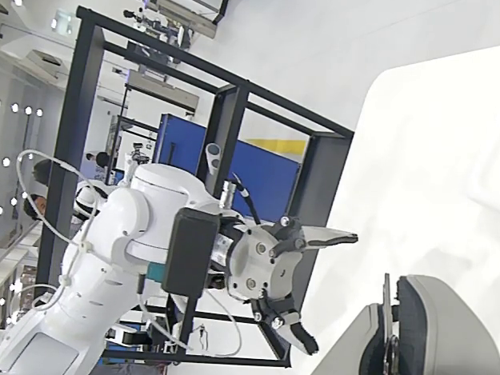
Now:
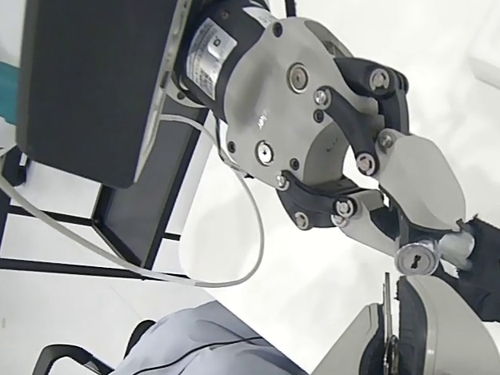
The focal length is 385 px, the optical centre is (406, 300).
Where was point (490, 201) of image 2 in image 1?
[498, 315]
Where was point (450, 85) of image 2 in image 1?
[466, 213]
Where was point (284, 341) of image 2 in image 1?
out of view
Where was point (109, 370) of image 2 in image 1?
out of view
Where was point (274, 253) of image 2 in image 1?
hidden
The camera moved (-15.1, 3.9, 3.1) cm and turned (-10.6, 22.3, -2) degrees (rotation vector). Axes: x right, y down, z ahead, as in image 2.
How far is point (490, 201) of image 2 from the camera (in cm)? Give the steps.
Same point in image 1: (498, 315)
Lens distortion: small
With the camera's turn undone = (498, 315) rotated by (10.6, -22.3, 2) degrees = (346, 243)
Disparity in x = 346 - 490 = -144 px
Pixels from centre = 346 - 406 = -60 px
Depth = (focal length × move right - pixels from centre × move ahead) / disparity = (385 × (-15.1) - (-60) × 3.1) / (-144) = (-5813.5 - (-186)) / (-144) = -5627.5 / (-144) = 39.1 cm
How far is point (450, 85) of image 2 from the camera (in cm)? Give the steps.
Same point in image 1: (466, 213)
Lens distortion: small
With the camera's turn undone = (466, 213) rotated by (10.6, -22.3, 2) degrees = (317, 131)
Disparity in x = 317 - 450 = -133 px
Pixels from centre = 317 - 406 = -89 px
Depth = (focal length × move right - pixels from centre × move ahead) / disparity = (385 × (-15.1) - (-89) × 3.1) / (-133) = (-5813.5 - (-275.9)) / (-133) = -5537.6 / (-133) = 41.6 cm
